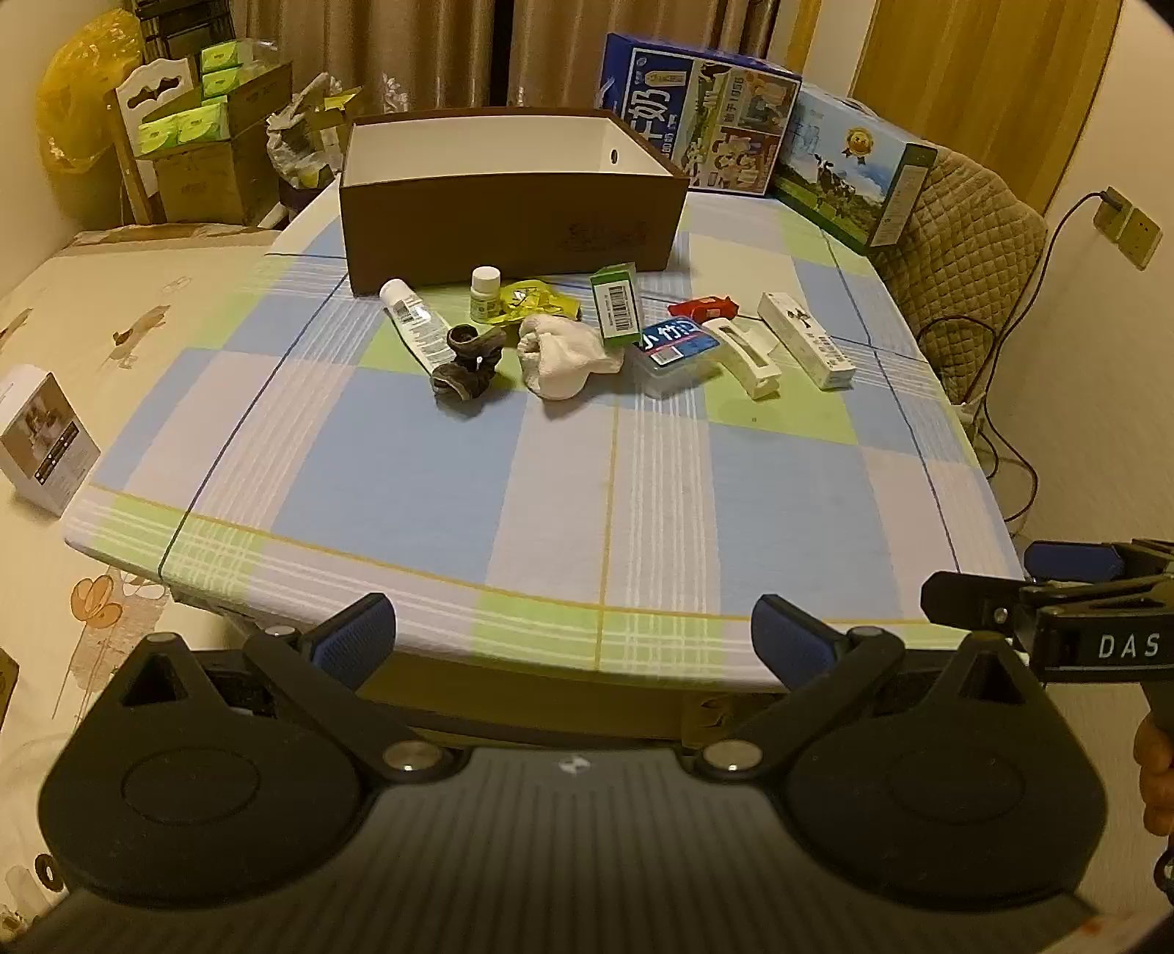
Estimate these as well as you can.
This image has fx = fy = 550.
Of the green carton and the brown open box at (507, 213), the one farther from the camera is the brown open box.
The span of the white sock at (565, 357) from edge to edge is sixty-six millimetres.
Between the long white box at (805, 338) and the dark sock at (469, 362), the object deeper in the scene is the long white box.
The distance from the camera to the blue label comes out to four hundred thirty-nine millimetres.
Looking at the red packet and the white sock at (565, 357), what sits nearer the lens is the white sock.
